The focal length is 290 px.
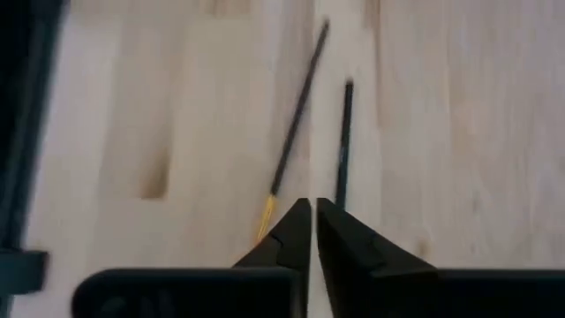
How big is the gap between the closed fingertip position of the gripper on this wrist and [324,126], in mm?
94

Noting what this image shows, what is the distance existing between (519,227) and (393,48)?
0.142 metres

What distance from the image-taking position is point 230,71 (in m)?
0.200

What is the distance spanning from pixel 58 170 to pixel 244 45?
0.509ft

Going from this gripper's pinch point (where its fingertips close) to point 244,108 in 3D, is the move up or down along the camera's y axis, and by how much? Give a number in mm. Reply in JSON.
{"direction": "up", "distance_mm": 55}

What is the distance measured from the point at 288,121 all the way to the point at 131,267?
14.0cm

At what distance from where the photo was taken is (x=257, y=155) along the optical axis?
191 mm

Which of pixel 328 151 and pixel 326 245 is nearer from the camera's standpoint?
pixel 326 245

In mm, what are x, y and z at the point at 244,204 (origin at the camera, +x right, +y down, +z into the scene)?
(-25, 28, 187)

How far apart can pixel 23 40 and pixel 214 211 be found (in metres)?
0.190

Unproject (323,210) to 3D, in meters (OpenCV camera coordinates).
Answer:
(0.013, 0.016, 0.093)

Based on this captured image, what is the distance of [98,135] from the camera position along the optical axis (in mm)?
198

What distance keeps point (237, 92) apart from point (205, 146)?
4.3 cm

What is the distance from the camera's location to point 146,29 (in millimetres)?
207

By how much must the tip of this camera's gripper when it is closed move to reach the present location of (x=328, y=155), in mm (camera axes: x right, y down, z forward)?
(19, -22, 80)

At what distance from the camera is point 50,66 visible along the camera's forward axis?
206mm

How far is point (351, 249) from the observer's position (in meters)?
0.066

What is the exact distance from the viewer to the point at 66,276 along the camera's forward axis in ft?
0.608

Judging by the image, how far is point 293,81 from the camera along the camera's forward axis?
0.648 ft

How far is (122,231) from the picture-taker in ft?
0.616

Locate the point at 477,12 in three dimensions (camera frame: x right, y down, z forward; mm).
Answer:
(136, -104, 199)

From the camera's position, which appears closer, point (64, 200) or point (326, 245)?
point (326, 245)

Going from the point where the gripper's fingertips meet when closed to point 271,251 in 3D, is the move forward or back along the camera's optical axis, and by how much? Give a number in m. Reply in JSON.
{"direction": "back", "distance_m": 0.044}

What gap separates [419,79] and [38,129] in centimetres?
26.8

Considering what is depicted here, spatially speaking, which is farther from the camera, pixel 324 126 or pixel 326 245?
pixel 324 126
